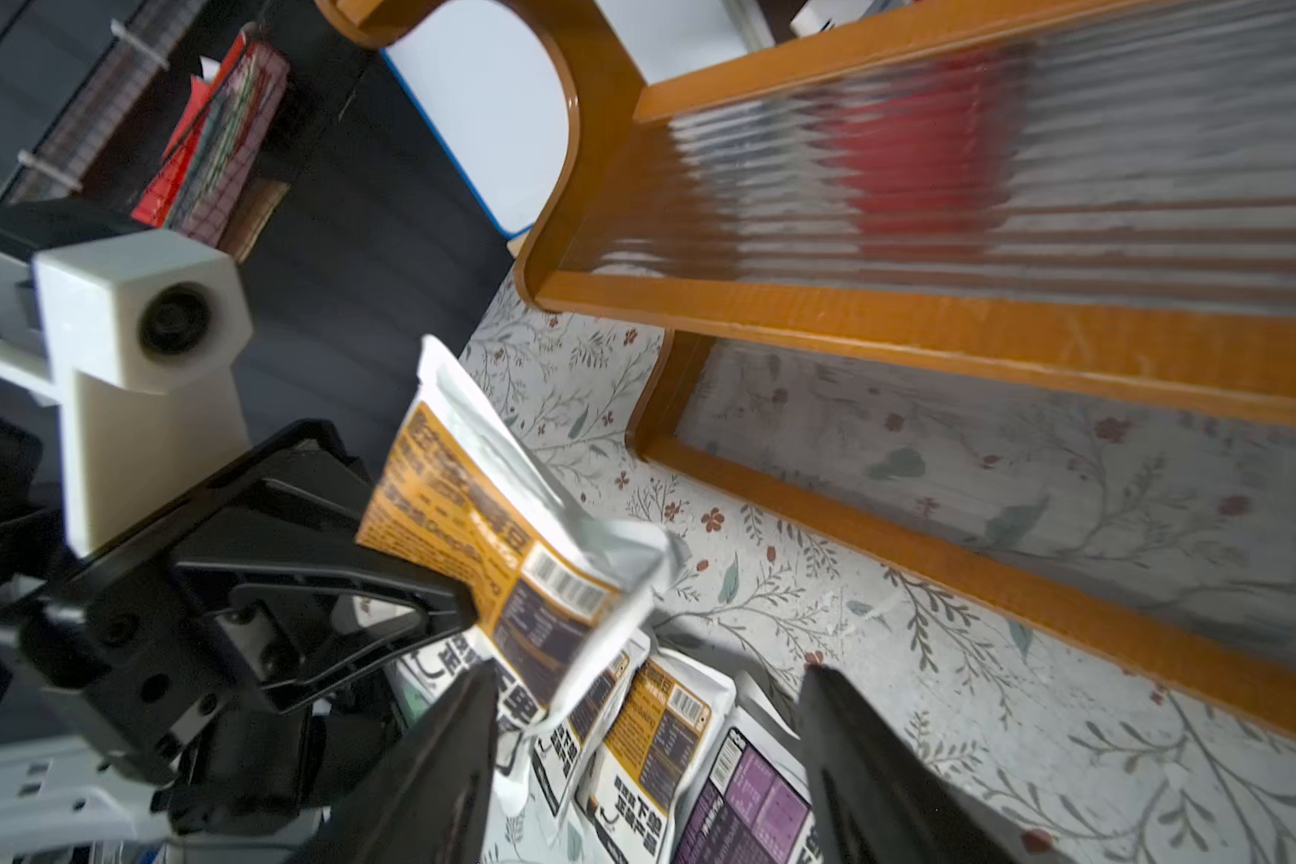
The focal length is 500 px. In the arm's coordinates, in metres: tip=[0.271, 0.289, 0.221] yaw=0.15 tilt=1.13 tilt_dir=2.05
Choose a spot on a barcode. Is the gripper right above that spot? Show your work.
Barcode: at (570, 584)
Going straight down, the gripper lands at: (896, 733)
Error right in the picture ≈ -0.024 m
Error up in the picture ≈ 0.022 m
Picture right, in the arm's axes = (cos(yaw), sin(yaw)) = (cos(0.15), sin(0.15)) = (0.989, 0.149)
Picture up, in the arm's axes = (-sin(yaw), cos(yaw)) = (-0.149, 0.989)
Move = error right * picture right + error up * picture up = -0.024 * (0.989, 0.149) + 0.022 * (-0.149, 0.989) = (-0.027, 0.018) m
Target = tip + move = (0.271, 0.289) + (-0.027, 0.018) = (0.244, 0.307) m
Length of the move = sqrt((-0.027)^2 + 0.018^2) = 0.032 m
Lined up (within 0.02 m)? 0.032 >= 0.02, so no
